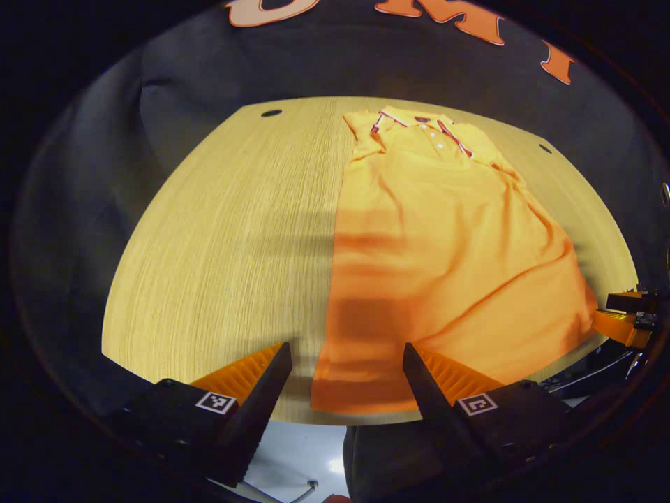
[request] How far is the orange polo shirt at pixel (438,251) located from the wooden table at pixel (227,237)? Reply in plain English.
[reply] That's roughly 236 millimetres.
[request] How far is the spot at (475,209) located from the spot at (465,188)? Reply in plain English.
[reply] That's roughly 47 millimetres.
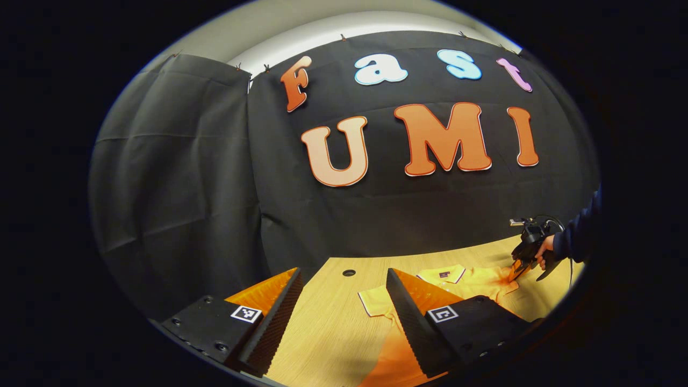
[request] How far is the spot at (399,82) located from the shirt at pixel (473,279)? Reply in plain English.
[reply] That's roughly 924 millimetres.
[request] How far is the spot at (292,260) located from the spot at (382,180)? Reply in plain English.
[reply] That's roughly 632 millimetres.
